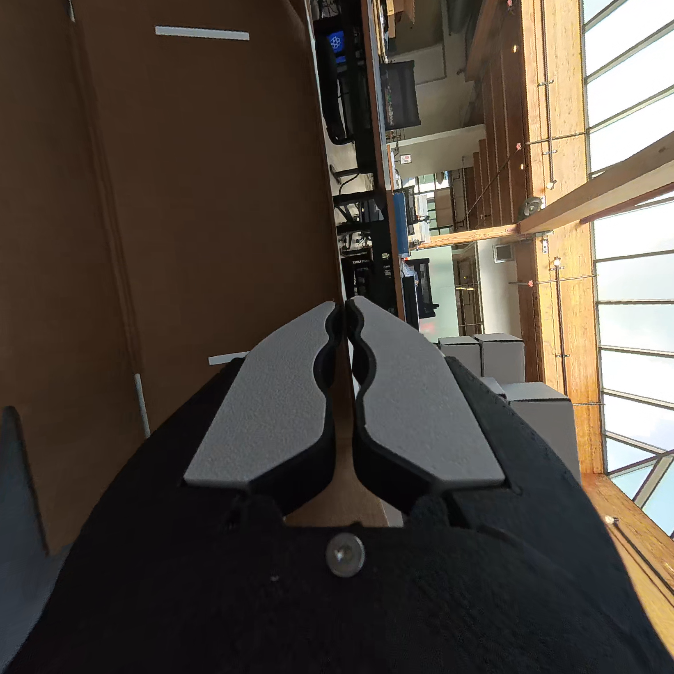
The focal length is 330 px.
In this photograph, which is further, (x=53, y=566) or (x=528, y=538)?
(x=53, y=566)

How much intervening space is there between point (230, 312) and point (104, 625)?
12.2 centimetres

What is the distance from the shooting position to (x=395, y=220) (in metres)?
1.639

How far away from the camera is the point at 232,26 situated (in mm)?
131

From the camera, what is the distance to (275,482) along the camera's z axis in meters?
0.067

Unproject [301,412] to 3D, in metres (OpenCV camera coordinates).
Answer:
(-0.008, 0.017, 0.079)

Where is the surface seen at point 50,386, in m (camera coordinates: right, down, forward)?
(-0.102, 0.017, 0.122)

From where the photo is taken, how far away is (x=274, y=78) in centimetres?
13.5

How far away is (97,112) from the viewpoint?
0.140 meters

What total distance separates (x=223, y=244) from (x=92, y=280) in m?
0.055

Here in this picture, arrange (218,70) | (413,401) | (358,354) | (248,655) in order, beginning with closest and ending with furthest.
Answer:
1. (248,655)
2. (413,401)
3. (358,354)
4. (218,70)

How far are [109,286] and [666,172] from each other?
416.7cm

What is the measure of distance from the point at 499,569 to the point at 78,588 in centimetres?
6.3

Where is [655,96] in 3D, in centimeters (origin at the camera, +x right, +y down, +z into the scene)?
(471.3, -357.1, 460.0)

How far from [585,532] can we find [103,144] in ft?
0.669

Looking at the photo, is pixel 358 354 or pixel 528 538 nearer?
pixel 528 538

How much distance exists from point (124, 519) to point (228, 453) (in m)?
0.019

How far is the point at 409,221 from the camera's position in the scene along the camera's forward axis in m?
3.725

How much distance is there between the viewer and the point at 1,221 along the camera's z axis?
0.357ft

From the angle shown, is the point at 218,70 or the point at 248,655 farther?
the point at 218,70

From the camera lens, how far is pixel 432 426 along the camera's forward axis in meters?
0.075

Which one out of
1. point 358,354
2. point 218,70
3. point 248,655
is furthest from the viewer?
point 218,70

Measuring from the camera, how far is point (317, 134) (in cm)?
13.9
